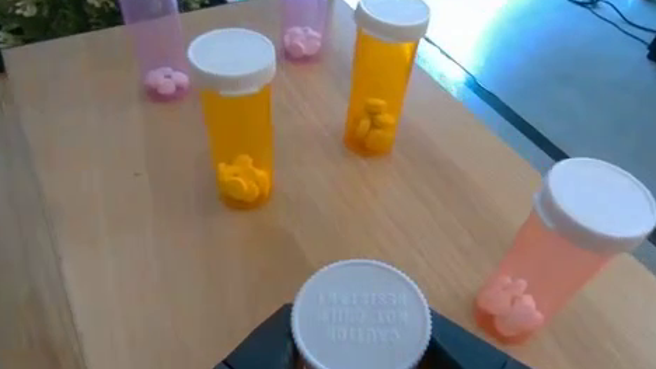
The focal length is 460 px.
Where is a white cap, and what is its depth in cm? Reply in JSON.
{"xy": [359, 320], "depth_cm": 8.5}
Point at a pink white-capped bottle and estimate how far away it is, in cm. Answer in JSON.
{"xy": [152, 17], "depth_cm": 19.2}
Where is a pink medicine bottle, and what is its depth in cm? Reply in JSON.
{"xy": [590, 222], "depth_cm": 10.3}
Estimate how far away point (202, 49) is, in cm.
13.5
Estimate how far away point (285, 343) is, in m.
0.083
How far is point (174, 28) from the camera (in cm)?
19.9
